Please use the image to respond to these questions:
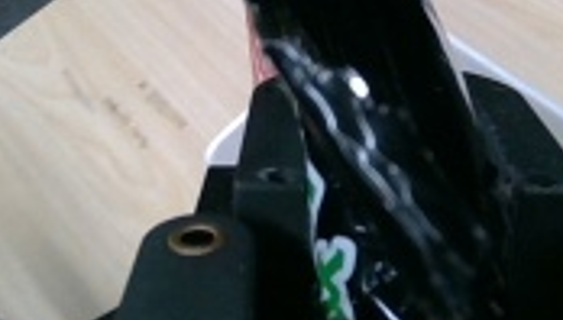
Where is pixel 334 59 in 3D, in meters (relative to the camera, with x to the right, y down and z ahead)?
(0.006, -0.012, 0.084)

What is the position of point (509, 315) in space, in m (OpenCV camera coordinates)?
(0.026, 0.017, 0.081)

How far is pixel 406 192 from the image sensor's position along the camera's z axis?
0.08 m

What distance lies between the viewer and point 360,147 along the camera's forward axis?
83mm

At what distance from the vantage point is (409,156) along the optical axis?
82 millimetres

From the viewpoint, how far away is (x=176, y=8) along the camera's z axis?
1.619 feet

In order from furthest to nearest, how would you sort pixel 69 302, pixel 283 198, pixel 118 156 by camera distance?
pixel 118 156, pixel 69 302, pixel 283 198

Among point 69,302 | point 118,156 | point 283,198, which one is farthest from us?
point 118,156

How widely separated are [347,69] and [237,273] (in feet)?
0.09

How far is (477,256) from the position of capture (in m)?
0.08

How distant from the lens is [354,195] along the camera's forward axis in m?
0.08

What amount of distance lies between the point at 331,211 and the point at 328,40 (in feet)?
0.07

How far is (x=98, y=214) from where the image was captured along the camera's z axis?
1.419 feet

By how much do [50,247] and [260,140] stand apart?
37.4cm

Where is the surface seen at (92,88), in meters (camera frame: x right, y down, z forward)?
(-0.127, -0.049, 0.477)

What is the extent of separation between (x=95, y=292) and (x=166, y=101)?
0.412 ft

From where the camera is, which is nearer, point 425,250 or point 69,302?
point 425,250

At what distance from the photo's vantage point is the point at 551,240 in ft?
0.25

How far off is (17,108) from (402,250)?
44.9 cm

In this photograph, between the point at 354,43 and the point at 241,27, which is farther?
the point at 241,27

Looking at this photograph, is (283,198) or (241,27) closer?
(283,198)

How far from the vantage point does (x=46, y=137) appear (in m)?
0.47

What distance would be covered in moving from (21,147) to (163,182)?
10.8cm
